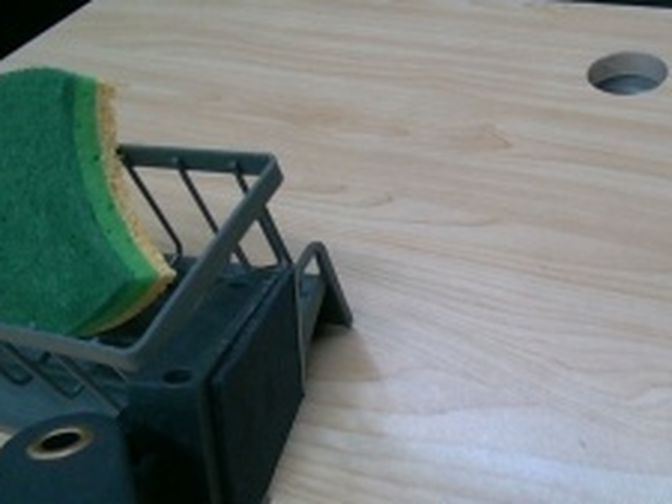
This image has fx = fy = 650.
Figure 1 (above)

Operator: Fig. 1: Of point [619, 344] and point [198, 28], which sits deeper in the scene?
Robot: point [198, 28]
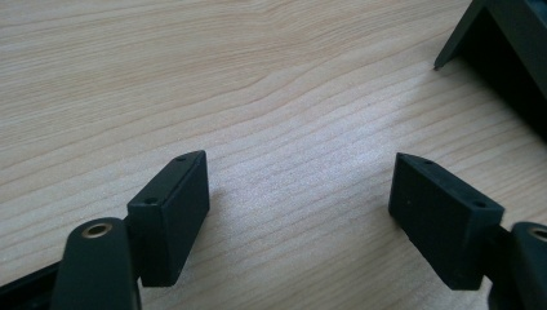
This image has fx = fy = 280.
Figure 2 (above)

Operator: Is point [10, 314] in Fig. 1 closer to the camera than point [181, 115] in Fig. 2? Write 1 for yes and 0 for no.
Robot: 0
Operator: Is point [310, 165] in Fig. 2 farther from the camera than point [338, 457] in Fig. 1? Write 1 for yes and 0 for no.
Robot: 0
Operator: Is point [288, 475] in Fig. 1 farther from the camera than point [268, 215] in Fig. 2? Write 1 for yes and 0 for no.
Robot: 1
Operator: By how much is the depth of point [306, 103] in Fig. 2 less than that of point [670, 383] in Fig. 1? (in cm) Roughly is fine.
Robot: 11 cm
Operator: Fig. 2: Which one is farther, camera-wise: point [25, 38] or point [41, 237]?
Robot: point [25, 38]
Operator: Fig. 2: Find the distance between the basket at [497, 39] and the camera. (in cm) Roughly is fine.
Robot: 15 cm
